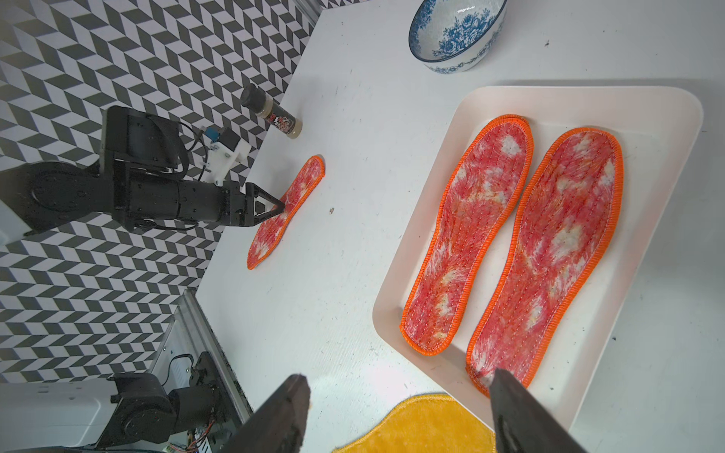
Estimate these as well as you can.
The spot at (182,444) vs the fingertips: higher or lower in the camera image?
Lower.
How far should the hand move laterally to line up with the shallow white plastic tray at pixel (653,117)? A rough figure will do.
Right 21 cm.
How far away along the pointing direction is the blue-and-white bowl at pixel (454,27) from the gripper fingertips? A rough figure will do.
36 cm.
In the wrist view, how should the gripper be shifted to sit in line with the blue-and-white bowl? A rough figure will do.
Right 10 cm, up 17 cm.
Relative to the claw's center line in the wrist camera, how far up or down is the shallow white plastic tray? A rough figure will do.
Up 8 cm.
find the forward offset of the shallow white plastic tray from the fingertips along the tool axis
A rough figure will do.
16 cm.
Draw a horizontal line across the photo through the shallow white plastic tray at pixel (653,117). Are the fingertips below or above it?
Below.
